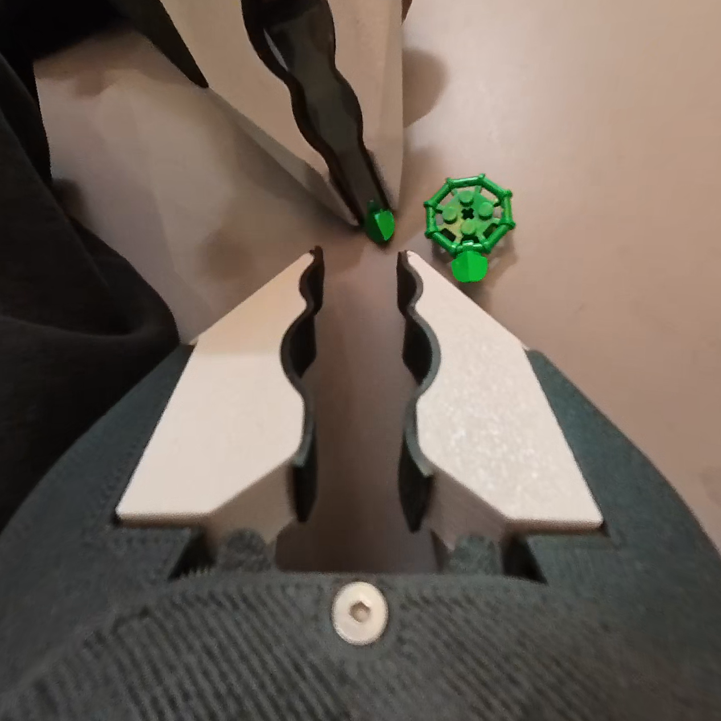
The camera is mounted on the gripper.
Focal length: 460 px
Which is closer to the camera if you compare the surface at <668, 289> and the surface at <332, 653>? Of the surface at <668, 289> and the surface at <332, 653>, the camera is closer to the surface at <332, 653>.
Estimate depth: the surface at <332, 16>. Along the camera's viewing axis, the surface at <332, 16> is 0.118 meters out.
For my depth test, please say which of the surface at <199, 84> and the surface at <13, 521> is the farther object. In this photo, of the surface at <199, 84> and the surface at <13, 521>, the more distant one is the surface at <199, 84>.
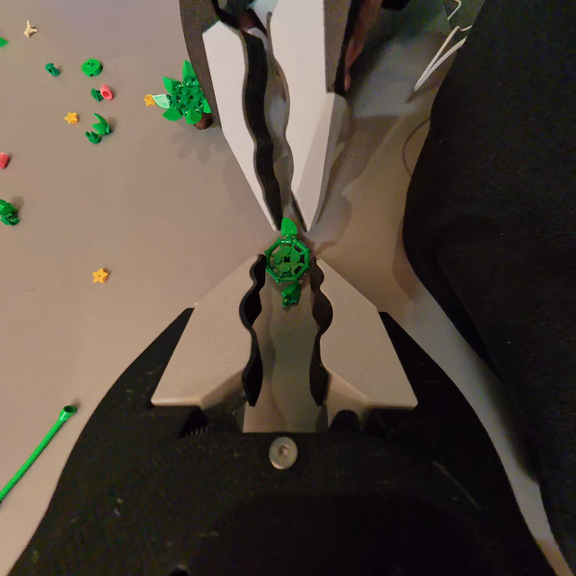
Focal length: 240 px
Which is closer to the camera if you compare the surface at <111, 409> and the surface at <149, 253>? Of the surface at <111, 409> and the surface at <149, 253>, the camera is closer to the surface at <111, 409>.
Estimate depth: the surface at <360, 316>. Along the camera's viewing axis, the surface at <360, 316> is 0.092 meters out.
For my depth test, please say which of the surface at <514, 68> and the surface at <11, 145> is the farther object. In this photo, of the surface at <514, 68> and the surface at <11, 145>, the more distant one is the surface at <11, 145>.
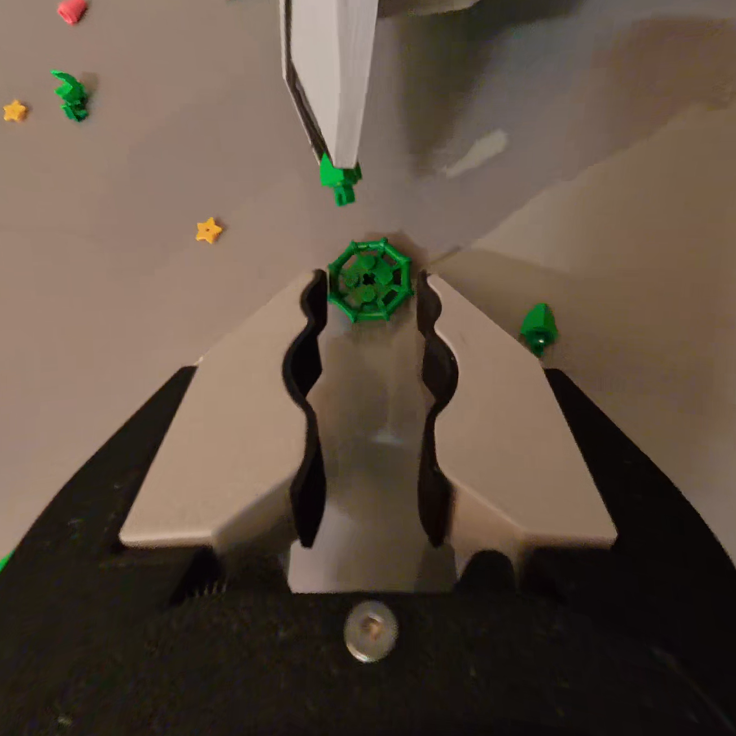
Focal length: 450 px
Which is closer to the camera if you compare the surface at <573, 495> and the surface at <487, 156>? Of the surface at <573, 495> and the surface at <487, 156>, the camera is closer to the surface at <573, 495>.
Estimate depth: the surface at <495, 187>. Along the camera's viewing axis, the surface at <495, 187> is 0.153 meters out.
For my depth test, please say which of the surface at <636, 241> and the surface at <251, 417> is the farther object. In this photo, of the surface at <636, 241> and the surface at <251, 417>, the more distant one is the surface at <636, 241>.
